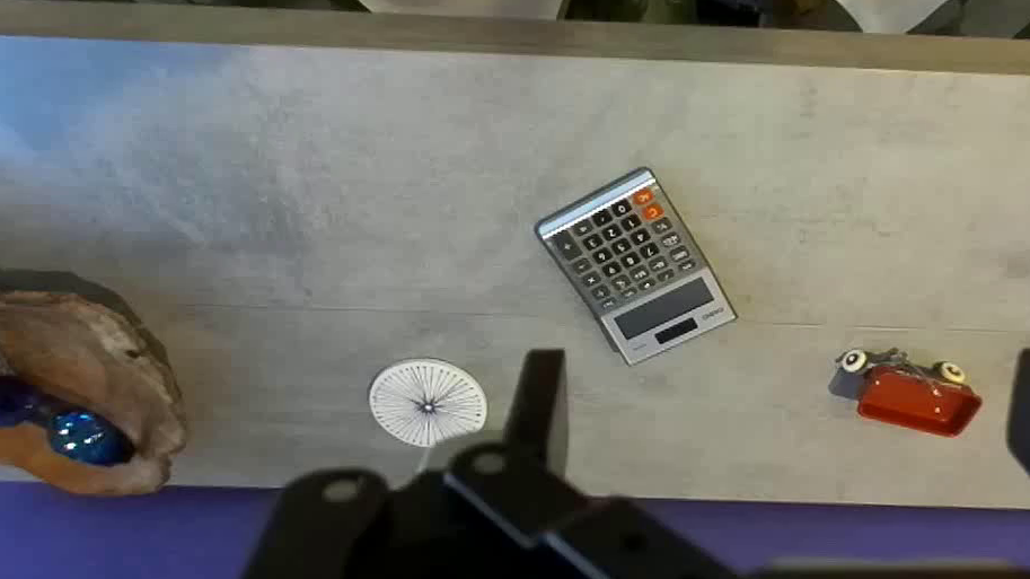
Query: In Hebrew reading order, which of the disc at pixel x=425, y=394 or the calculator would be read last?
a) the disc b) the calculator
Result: a
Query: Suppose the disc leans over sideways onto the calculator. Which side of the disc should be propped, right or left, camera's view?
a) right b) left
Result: a
